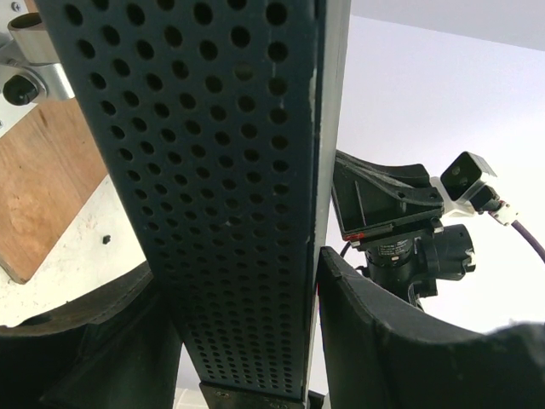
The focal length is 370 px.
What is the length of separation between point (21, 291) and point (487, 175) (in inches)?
20.96

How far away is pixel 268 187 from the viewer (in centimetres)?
7.6

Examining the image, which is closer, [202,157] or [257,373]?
[202,157]

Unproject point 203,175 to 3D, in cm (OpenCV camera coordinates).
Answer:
(-1.5, -0.6, 7.7)

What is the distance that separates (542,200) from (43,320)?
99.3 cm

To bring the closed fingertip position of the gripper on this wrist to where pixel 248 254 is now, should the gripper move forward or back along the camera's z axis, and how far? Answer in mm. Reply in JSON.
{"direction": "back", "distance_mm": 58}

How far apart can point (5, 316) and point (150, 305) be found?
0.438 meters

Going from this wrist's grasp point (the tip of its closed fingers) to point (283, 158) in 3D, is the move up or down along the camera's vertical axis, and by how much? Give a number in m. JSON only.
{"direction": "up", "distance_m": 0.028}

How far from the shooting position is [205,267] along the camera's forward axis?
9.7 centimetres

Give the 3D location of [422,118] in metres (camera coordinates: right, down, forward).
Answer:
(0.325, -0.187, 0.806)

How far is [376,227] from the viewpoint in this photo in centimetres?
35.6

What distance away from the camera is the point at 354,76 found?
0.801 meters

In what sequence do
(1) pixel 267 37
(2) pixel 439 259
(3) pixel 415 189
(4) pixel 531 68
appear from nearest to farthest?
(1) pixel 267 37 → (3) pixel 415 189 → (2) pixel 439 259 → (4) pixel 531 68

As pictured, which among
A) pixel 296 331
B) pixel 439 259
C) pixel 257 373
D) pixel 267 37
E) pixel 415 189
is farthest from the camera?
pixel 439 259

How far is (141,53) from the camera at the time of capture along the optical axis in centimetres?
6.2

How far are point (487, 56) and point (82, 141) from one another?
808 millimetres

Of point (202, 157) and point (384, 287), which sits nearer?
point (202, 157)

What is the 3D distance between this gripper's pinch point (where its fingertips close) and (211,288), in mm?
47

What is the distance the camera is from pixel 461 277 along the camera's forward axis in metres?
0.407

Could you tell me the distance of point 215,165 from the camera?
0.245 ft

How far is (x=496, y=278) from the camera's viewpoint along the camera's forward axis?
0.897 meters

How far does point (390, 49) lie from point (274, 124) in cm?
83.2

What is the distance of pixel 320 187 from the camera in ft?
0.260

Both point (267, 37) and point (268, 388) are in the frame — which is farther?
point (268, 388)

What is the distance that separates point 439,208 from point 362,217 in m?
0.073

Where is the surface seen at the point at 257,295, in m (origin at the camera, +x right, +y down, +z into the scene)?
(-0.004, 0.025, 0.102)

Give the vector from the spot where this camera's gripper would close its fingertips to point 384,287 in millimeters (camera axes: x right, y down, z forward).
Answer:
(133, 73, 262)
